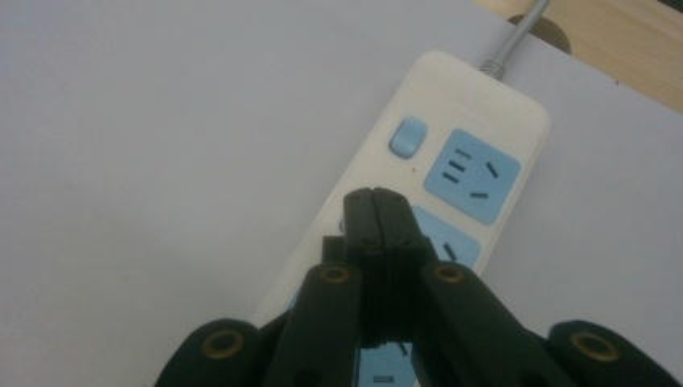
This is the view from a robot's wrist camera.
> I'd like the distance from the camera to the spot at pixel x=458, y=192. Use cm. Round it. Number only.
15
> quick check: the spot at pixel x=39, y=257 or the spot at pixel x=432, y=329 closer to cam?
spot at pixel x=432, y=329
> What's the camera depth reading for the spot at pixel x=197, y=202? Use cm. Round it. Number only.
18
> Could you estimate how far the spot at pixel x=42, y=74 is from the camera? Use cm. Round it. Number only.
19
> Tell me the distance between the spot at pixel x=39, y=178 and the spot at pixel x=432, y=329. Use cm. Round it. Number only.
21
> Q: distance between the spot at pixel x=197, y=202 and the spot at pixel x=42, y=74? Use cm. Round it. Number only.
11
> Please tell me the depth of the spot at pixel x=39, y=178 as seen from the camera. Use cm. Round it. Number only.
18
